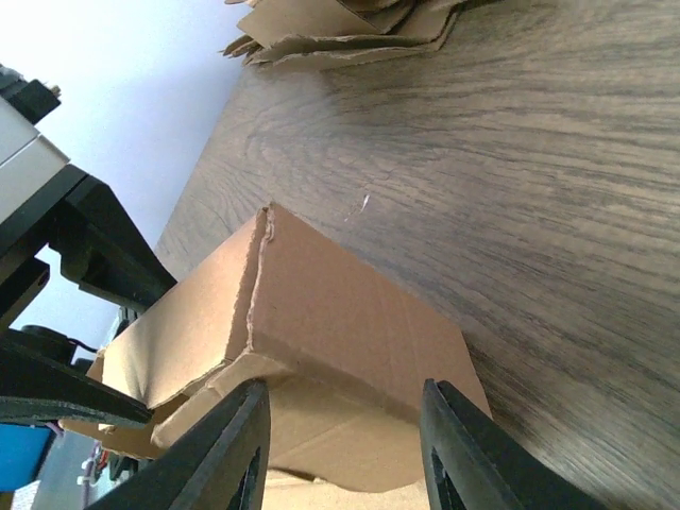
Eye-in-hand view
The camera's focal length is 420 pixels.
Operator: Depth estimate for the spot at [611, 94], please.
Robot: I'd estimate 152 mm.
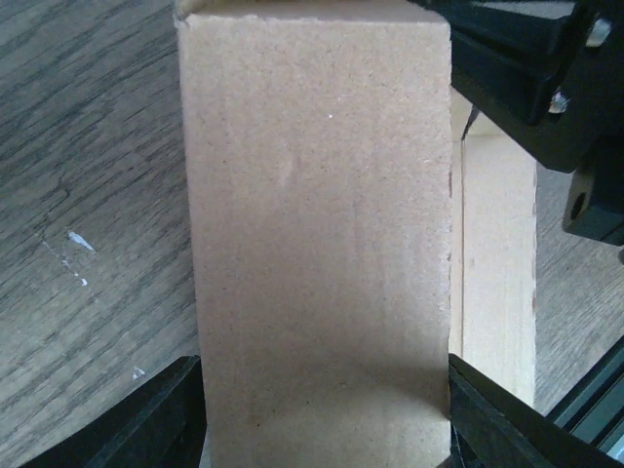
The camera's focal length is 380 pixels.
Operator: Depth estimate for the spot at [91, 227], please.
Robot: I'd estimate 160 mm.
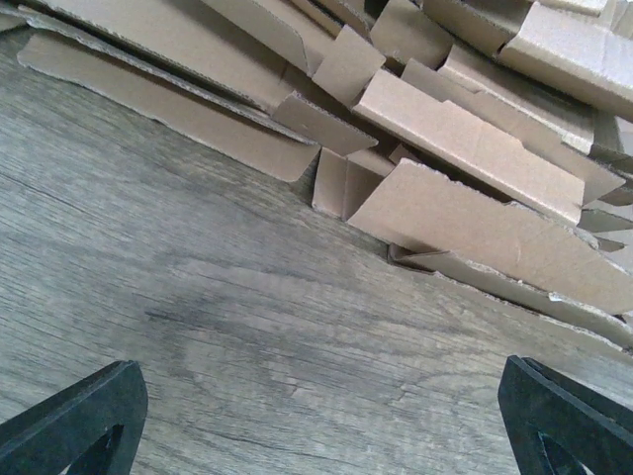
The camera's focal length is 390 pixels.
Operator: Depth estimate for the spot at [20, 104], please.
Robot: I'd estimate 202 mm.
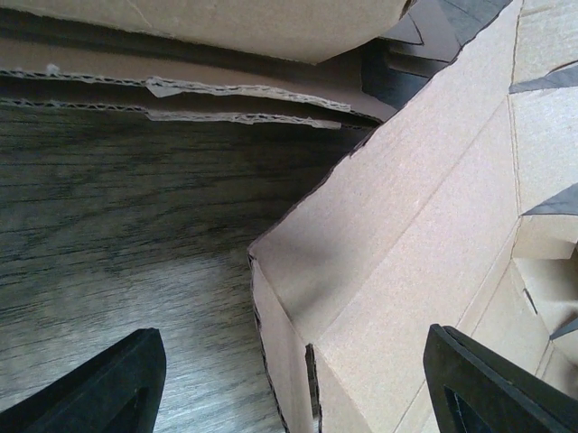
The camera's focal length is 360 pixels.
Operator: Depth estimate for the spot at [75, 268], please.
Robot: I'd estimate 119 mm.
